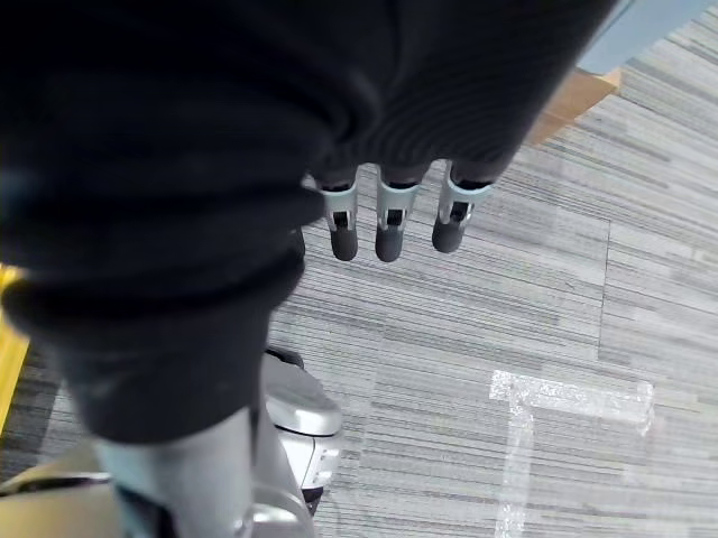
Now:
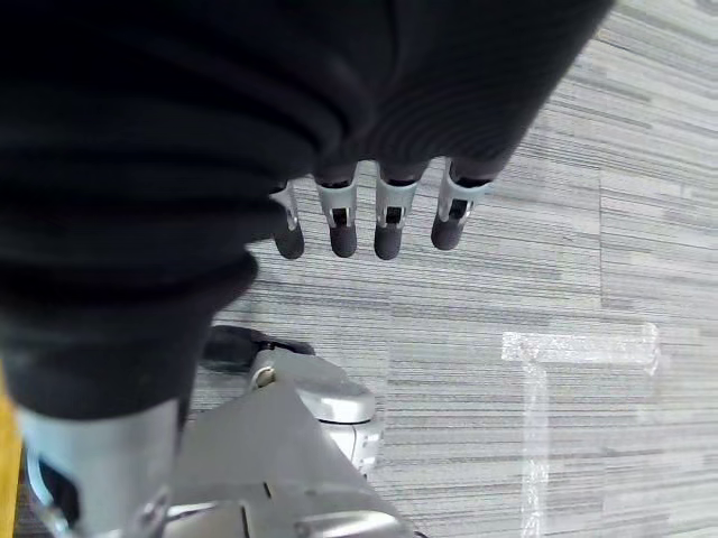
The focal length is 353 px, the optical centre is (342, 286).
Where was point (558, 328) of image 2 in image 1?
[550, 374]
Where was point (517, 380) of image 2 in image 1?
[503, 421]
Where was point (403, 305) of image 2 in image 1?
[396, 329]
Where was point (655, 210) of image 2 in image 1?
[664, 268]
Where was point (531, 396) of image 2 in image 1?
[515, 439]
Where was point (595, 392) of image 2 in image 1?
[582, 445]
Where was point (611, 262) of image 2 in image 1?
[613, 315]
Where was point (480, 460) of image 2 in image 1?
[455, 497]
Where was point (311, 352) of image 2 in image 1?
[298, 362]
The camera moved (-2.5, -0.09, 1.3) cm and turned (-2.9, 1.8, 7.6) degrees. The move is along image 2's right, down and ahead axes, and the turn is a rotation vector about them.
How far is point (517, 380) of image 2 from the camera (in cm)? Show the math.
Match in image 1: (503, 421)
Lens distortion: small
Corrected for the turn = (503, 421) rotated by (2.9, -1.8, -7.6) degrees = (502, 378)
Parallax in x = 502 - 517 = -15 px
Pixels from centre = 502 - 342 = 160 px
Depth = (focal length * move right - pixels from centre * move ahead) / parallax = (353 * (-2.5) - 160 * 1.3) / (-15) = (-882.5 - 208) / (-15) = -1090.5 / (-15) = 72.7 cm
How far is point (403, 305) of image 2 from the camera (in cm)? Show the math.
Match in image 1: (396, 329)
Lens distortion: small
Corrected for the turn = (396, 329) rotated by (2.9, -1.8, -7.6) degrees = (389, 304)
Parallax in x = 389 - 403 = -14 px
Pixels from centre = 389 - 342 = 47 px
Depth = (focal length * move right - pixels from centre * move ahead) / parallax = (353 * (-2.5) - 47 * 1.3) / (-14) = (-882.5 - 61.1) / (-14) = -943.6 / (-14) = 67.4 cm
